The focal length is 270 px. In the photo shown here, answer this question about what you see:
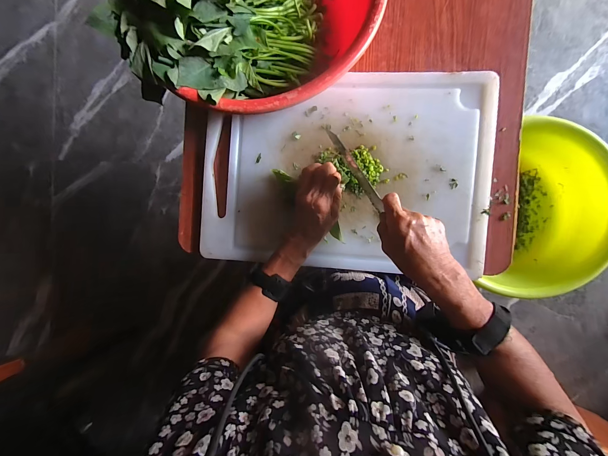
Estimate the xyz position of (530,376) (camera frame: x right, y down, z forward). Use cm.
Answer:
(25.1, 16.4, 29.5)

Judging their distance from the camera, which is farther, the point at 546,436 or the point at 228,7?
the point at 228,7

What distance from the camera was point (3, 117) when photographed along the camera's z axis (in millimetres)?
874

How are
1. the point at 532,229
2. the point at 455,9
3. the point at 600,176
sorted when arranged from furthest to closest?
the point at 532,229, the point at 600,176, the point at 455,9

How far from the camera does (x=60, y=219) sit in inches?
35.13

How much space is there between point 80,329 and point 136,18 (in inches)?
40.53

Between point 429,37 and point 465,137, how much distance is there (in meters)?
0.18

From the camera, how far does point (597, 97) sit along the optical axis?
855 millimetres

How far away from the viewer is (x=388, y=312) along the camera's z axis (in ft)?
1.26

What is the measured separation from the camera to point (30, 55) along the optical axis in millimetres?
899

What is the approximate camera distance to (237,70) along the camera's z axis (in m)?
0.36

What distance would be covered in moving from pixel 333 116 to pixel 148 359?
101.9cm

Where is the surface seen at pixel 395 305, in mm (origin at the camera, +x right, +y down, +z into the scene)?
(135, 115, 393)

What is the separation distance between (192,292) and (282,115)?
2.518 ft

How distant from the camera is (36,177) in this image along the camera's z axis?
0.89m

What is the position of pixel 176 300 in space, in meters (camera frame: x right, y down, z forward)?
(-0.464, 0.264, 0.972)

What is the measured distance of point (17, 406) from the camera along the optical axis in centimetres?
78.6

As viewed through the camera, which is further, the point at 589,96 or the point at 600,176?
the point at 589,96

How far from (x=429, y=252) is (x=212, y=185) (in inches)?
14.39

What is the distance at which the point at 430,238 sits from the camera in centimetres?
32.1

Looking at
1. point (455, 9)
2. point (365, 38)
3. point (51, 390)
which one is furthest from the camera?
point (51, 390)

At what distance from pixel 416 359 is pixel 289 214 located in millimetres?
280
